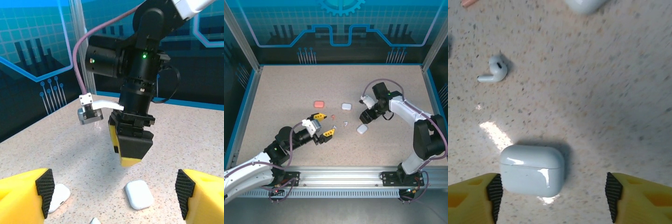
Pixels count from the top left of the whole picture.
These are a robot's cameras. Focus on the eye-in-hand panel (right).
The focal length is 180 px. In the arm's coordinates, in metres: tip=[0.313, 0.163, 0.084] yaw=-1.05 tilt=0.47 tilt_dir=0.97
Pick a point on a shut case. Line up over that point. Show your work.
Shut case: pixel (533, 170)
Where the gripper would land: (571, 148)
Gap right in the picture ≈ -0.030 m
Gap up in the picture ≈ -0.015 m
Picture right, in the arm's axes = (cos(yaw), sin(yaw)) = (cos(-1.05), sin(-1.05)) = (0.498, -0.867)
Picture up, in the arm's axes = (-sin(yaw), cos(yaw)) = (0.867, 0.498)
Move = gap right * picture right + gap up * picture up = -0.030 * (0.498, -0.867) + (-0.015) * (0.867, 0.498) = (-0.028, 0.019) m
Target = tip + move = (0.313, 0.163) + (-0.028, 0.019) = (0.285, 0.182) m
Distance to move = sqrt((-0.028)^2 + 0.019^2) = 0.034 m
Lined up before moving (within 0.02 m)? 0.034 >= 0.02, so no
